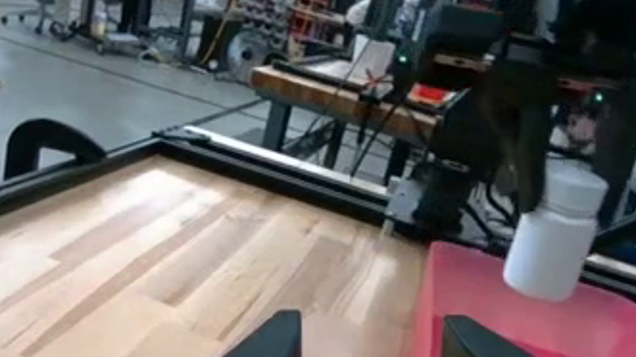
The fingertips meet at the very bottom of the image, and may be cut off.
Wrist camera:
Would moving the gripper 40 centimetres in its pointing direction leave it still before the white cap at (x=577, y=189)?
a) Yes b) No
b) No
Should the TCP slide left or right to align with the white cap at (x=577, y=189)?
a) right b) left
a) right
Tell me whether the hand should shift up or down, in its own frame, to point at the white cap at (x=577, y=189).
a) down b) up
a) down
